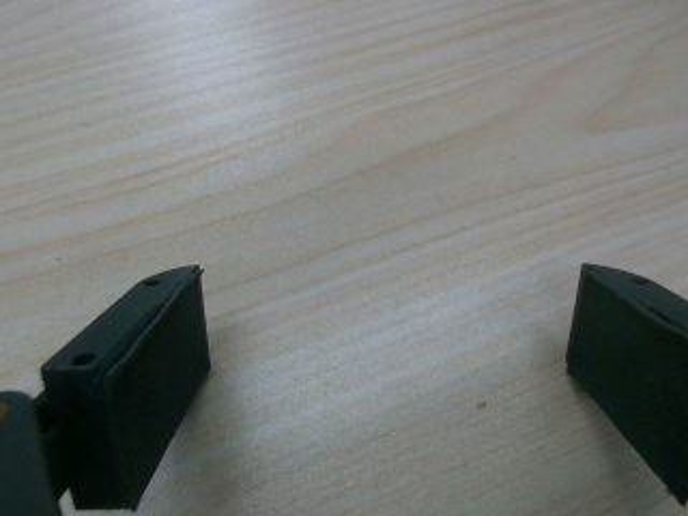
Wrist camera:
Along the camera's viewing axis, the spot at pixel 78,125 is 13.8 centimeters out.
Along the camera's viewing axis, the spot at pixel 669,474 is 6.7 centimeters out.
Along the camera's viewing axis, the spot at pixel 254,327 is 10.8 centimeters out.
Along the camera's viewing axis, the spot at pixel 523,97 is 14.3 centimeters out.
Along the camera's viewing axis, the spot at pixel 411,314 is 10.9 centimeters out.
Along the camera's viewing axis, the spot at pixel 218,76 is 14.8 centimeters out.
